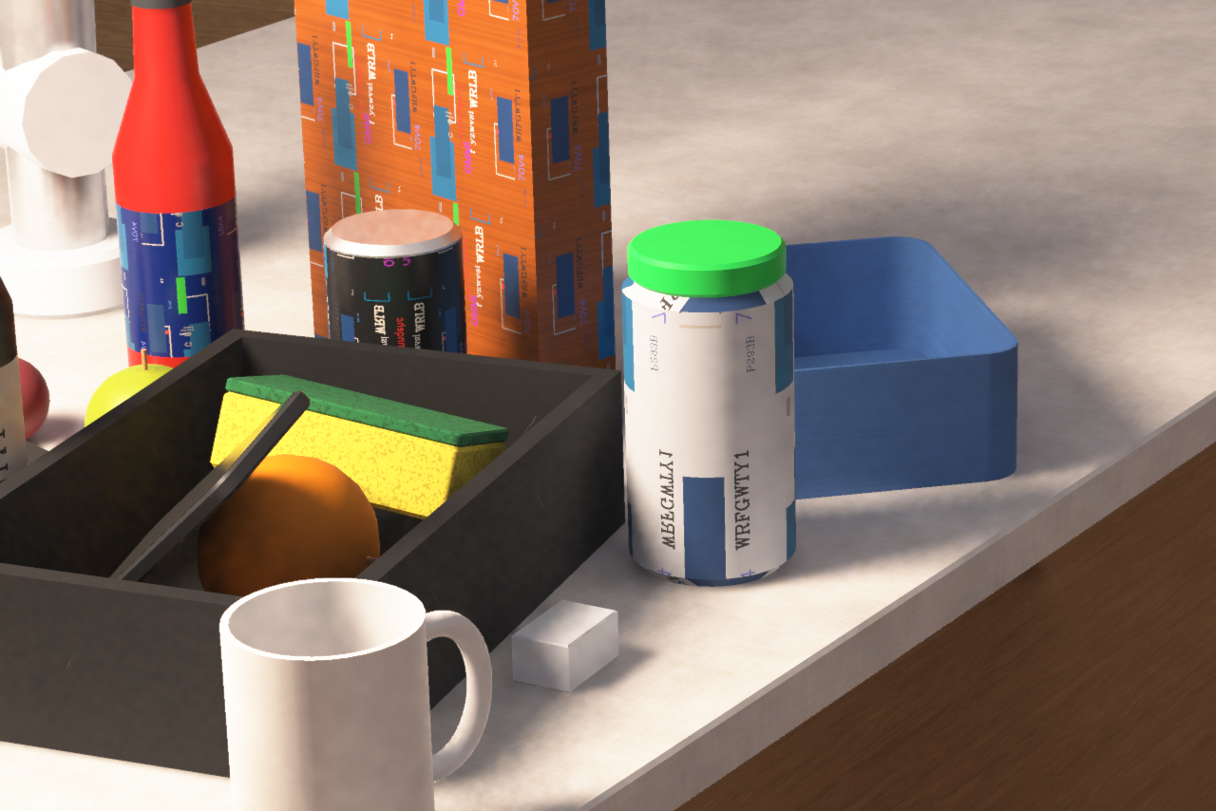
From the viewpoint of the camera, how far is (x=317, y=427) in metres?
1.536

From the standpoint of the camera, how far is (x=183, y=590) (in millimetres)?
1386

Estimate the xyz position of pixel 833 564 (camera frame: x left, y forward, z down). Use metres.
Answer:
(-0.102, 1.589, 0.072)

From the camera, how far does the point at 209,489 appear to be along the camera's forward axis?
139.3cm

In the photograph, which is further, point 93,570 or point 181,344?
point 181,344

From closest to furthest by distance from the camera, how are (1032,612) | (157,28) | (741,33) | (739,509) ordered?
(739,509), (157,28), (741,33), (1032,612)

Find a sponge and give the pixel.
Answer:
(366, 440)

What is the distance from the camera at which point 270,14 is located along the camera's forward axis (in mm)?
5791

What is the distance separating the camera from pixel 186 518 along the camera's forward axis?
4.619ft

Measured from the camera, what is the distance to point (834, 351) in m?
1.849

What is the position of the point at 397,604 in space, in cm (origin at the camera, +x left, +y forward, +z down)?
(7.9, 132.1, 7.5)

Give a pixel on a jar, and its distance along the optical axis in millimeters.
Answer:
[710, 402], 1533 millimeters

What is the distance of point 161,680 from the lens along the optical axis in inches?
54.91

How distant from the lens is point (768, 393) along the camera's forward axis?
1542 millimetres

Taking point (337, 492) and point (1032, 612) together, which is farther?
point (1032, 612)

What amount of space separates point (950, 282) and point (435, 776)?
1.761ft

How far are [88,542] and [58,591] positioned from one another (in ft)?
0.525

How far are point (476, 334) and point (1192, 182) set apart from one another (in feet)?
1.838

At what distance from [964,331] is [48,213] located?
0.524 meters
